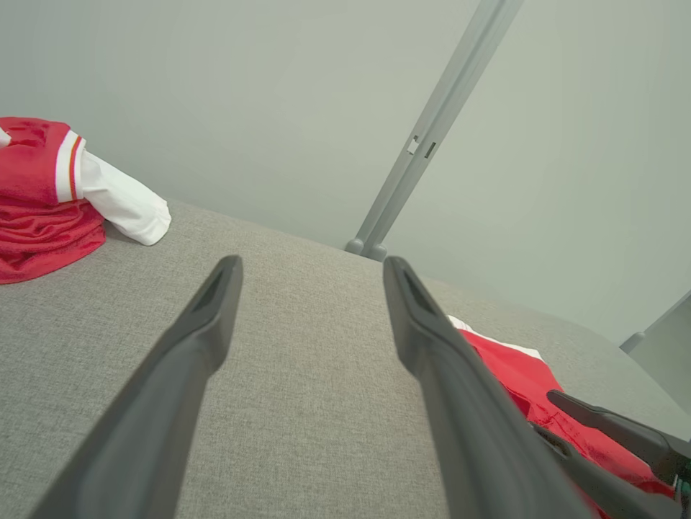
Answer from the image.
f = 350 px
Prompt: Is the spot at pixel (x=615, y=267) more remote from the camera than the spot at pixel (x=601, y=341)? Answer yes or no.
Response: Yes.

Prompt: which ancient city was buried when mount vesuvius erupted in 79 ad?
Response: pompeii

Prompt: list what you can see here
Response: gripper fingers, red and white cloth, grey surface, pale panels, metal posts

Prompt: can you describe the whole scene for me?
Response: a dark two-fingered gripper is held open over a grey fabric-like surface, with red and white cloth bundled on the left and more on the right. part of another dark gripper is by the cloth on the right. pale panels and a slanted grey metal post stand behind the surface.

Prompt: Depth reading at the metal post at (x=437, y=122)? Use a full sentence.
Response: The metal post at (x=437, y=122) sits 0.675 m from the camera.

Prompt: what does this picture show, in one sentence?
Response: it's a view past open gripper fingers onto a grey surface with red and white fabric on both sides and pale panels behind.

